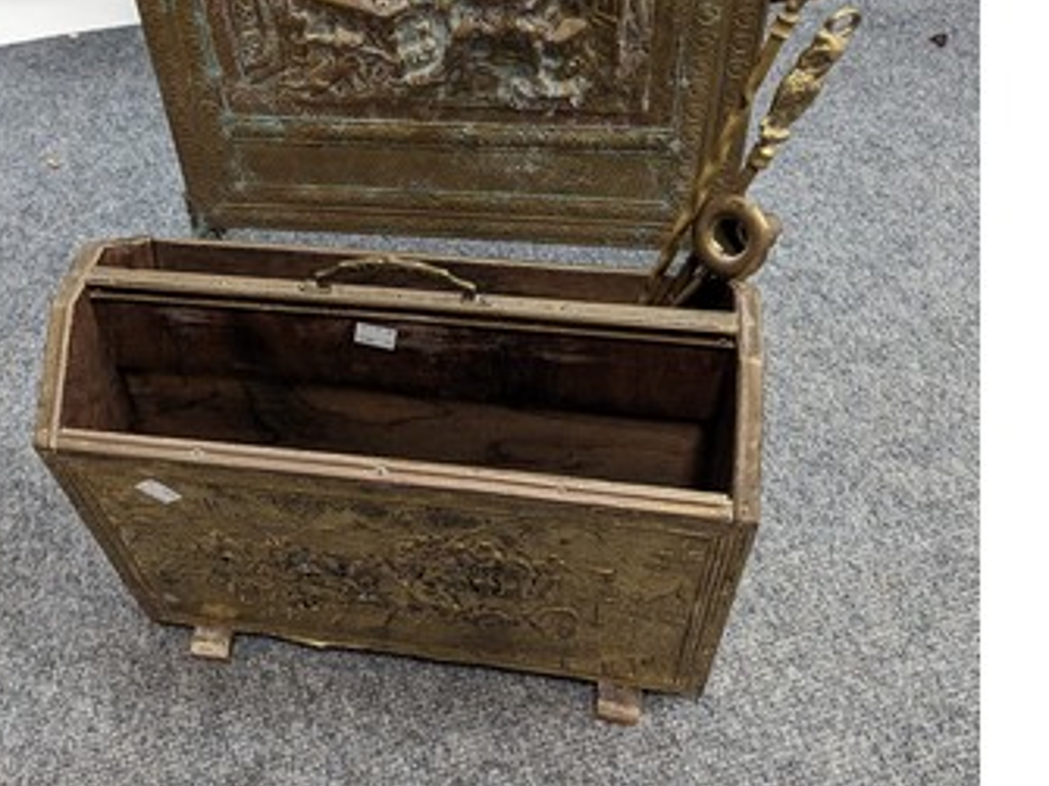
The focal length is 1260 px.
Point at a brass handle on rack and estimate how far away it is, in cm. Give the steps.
Location: (392, 267)
Edges: (311, 274), (477, 286)
Size in pixels = √((477 − 311)² + (286 − 274)²) = 166 px
True size ≈ 10.0 cm
Distance = focal length × true size ÷ size in pixels = 1260 × 10.0 ÷ 166 = 75.9 cm
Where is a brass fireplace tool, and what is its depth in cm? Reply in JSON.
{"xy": [731, 173], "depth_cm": 77.3}
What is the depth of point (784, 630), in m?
0.831
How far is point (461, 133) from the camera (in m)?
0.918
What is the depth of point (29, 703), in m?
0.824
